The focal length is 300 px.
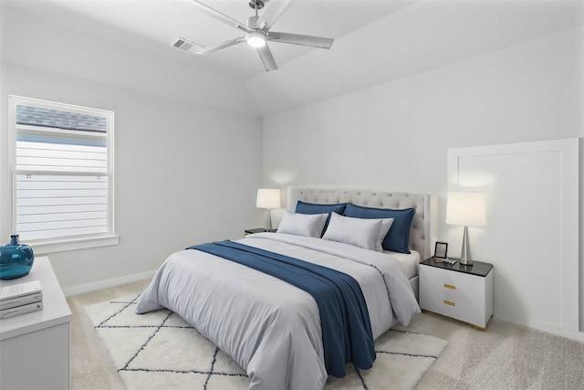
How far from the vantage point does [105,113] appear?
3609 mm

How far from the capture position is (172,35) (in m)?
3.06

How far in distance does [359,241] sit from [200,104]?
310cm

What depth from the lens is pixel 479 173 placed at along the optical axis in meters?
2.89

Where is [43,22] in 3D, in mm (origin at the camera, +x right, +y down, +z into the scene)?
(-2332, -1618, 2787)

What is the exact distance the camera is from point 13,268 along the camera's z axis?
190 cm

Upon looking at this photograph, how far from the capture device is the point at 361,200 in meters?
3.78

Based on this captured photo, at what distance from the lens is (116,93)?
3.63 meters

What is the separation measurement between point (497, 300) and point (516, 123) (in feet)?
5.40

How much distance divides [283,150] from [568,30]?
139 inches

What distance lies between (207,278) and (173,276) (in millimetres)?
525

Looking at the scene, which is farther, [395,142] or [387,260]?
[395,142]

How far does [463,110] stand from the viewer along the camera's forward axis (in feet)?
9.87

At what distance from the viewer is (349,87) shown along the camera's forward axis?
385 centimetres

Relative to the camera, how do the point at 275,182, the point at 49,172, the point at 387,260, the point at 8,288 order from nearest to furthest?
the point at 8,288 < the point at 387,260 < the point at 49,172 < the point at 275,182

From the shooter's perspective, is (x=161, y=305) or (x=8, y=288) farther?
(x=161, y=305)

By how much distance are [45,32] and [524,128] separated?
4.54 meters

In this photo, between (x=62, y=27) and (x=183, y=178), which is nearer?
(x=62, y=27)

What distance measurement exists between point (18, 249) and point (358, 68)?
3.52 meters

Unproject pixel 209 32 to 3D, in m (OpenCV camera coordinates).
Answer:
(-0.83, -1.63, 2.99)

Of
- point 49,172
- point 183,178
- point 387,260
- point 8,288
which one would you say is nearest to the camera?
point 8,288

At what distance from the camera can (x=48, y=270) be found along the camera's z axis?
2.20 metres

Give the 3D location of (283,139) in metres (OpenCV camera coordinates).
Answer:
(-0.14, -0.93, 4.94)
